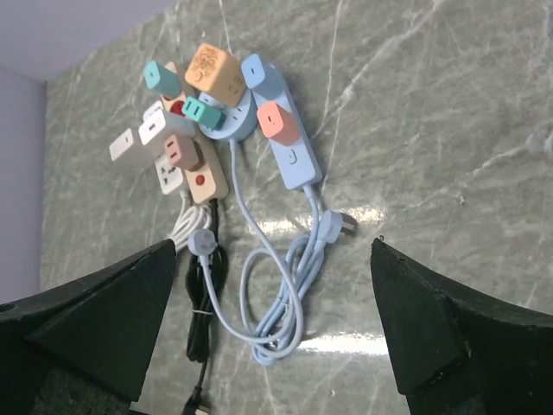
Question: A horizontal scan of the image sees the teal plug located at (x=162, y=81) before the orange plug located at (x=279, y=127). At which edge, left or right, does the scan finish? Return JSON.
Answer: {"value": "right"}

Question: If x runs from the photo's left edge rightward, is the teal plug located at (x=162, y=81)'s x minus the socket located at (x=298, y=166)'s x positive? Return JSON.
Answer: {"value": "no"}

